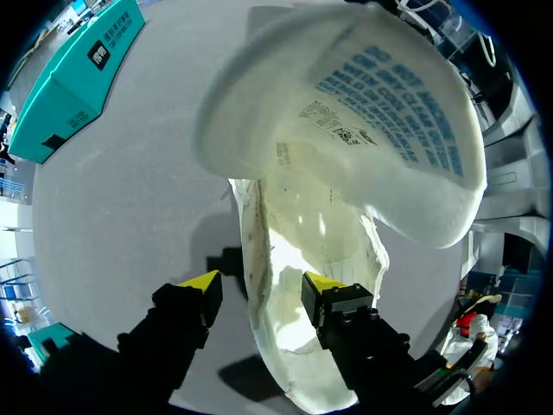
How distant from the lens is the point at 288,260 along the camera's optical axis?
0.156m

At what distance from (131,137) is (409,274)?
1.342 feet

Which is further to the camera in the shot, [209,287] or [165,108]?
[165,108]

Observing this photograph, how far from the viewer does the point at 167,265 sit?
0.165 metres

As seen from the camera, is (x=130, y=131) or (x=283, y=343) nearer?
(x=283, y=343)

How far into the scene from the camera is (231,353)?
159 millimetres

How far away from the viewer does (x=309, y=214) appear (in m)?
0.162

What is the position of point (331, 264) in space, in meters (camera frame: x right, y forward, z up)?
(0.058, 0.162, -0.054)

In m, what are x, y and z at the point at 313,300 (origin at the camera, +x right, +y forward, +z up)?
(0.023, 0.087, -0.050)

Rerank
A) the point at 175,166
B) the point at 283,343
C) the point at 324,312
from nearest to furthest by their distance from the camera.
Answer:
the point at 324,312
the point at 283,343
the point at 175,166

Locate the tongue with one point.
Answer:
[363,122]

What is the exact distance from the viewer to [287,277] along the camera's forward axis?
154 mm

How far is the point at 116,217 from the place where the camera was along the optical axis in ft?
0.541

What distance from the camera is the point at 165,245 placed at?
0.167 m

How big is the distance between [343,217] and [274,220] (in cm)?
6.7

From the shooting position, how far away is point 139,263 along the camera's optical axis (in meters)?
0.163

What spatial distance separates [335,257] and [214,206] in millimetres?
127

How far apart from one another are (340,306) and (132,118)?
0.300 m
